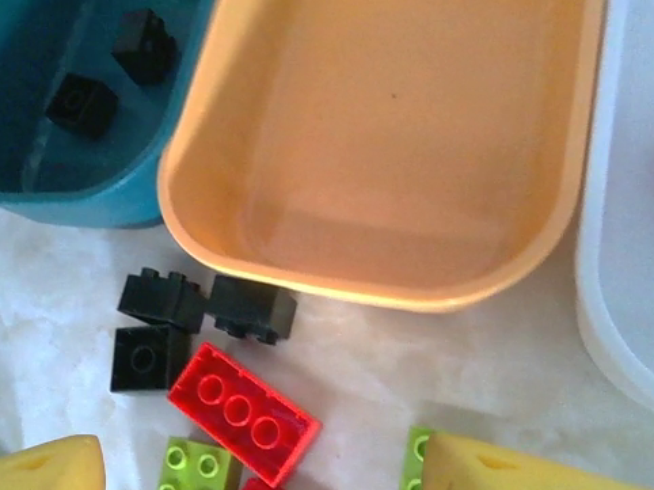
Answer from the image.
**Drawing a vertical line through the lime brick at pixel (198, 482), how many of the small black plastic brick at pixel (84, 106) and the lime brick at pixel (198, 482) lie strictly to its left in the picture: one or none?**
one

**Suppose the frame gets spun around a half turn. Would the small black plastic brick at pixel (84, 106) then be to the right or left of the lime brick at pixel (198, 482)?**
right

